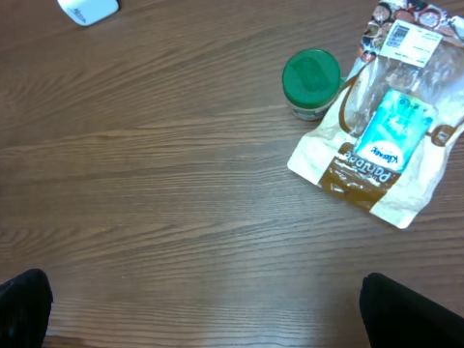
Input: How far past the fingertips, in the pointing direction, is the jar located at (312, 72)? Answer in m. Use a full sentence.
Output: Projected onto the approach axis, the distance from the fingertips to the jar located at (312, 72) comes to 0.300 m.
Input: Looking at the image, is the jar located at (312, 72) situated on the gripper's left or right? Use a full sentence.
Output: Relative to the gripper, the jar located at (312, 72) is on the right.
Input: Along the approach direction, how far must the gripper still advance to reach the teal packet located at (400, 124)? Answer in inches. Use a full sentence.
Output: The axial distance from the jaws to the teal packet located at (400, 124) is 9.1 in.
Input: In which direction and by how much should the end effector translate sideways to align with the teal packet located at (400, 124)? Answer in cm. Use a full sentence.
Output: The lateral shift required before the jaws line up with the teal packet located at (400, 124) is 18.6 cm to the right.
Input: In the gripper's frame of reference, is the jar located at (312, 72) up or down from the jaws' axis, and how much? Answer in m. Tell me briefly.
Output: Move the gripper 0.028 m up.
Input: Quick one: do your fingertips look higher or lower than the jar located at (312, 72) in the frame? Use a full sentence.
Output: The fingertips are lower in the frame.
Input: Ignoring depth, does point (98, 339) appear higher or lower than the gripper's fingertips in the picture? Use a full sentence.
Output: Point (98, 339) is lower in the picture.
